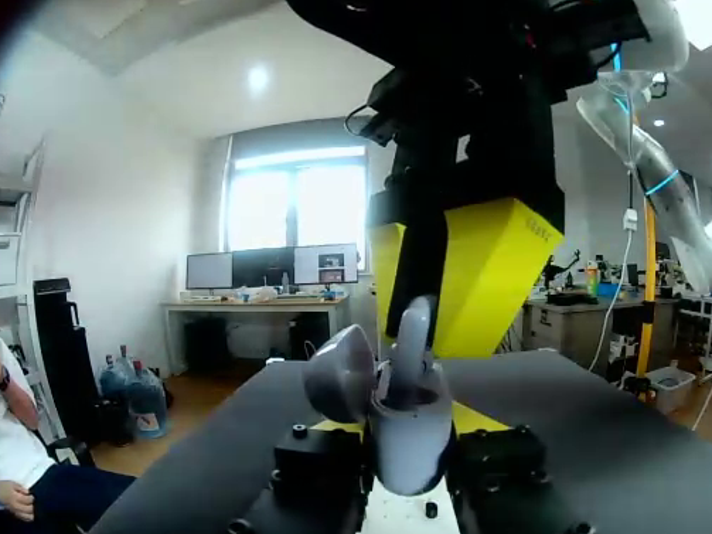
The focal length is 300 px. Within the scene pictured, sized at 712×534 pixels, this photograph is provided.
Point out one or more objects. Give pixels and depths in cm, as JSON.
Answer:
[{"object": "earbud case", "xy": [412, 456], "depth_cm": 6.6}, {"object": "pale earbud", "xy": [418, 329], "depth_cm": 7.7}]

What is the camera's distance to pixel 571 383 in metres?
0.392

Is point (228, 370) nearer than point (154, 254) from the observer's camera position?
No

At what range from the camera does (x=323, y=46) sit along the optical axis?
5.893 feet

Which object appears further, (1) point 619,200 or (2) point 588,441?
(1) point 619,200

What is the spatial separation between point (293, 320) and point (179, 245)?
1.488 metres

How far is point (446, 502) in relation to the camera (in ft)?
0.627

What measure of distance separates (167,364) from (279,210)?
189.3 cm

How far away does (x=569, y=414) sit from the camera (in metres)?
0.294

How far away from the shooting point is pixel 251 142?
301.5cm

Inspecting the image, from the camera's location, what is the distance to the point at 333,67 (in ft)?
6.758

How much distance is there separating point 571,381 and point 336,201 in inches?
107.16

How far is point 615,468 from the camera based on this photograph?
0.161m

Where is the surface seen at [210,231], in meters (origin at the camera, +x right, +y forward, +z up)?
(-1.601, 2.964, 0.401)

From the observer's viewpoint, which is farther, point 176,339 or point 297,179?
point 297,179

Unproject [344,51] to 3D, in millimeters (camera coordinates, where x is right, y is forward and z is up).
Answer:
(-169, 1873, 1662)

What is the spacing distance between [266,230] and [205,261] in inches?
28.14

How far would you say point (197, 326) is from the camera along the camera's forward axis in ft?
8.726
